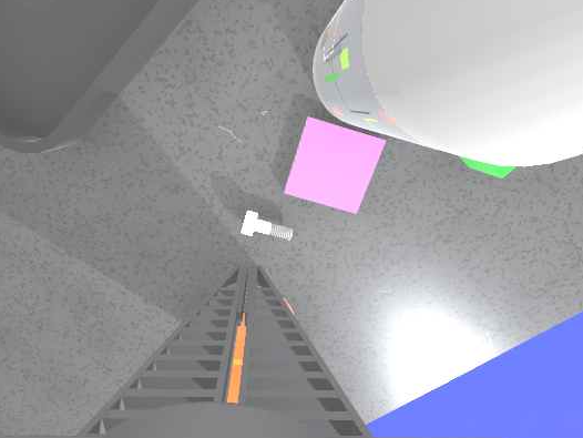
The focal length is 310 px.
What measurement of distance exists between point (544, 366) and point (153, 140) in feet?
5.300

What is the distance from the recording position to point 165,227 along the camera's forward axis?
19.8 centimetres

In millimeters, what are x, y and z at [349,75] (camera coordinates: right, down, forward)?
(18, -44, 93)

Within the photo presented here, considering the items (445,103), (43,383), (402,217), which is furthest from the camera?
(43,383)

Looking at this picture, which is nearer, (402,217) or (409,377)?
(402,217)

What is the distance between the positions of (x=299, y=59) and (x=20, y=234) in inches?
8.36

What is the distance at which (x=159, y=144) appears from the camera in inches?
7.02

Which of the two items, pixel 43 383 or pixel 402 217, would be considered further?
pixel 43 383

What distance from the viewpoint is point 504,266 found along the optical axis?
22.1 centimetres

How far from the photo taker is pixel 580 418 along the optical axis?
53.79 inches

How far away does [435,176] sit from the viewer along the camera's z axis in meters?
0.195

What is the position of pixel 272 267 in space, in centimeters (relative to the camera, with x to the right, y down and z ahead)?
(-1.4, 3.3, 21.2)

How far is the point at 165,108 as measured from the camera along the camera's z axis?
171 millimetres

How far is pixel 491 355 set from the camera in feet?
0.816

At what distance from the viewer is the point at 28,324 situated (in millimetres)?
220

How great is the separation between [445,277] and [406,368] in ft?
0.271

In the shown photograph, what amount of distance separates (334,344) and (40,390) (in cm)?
24.1
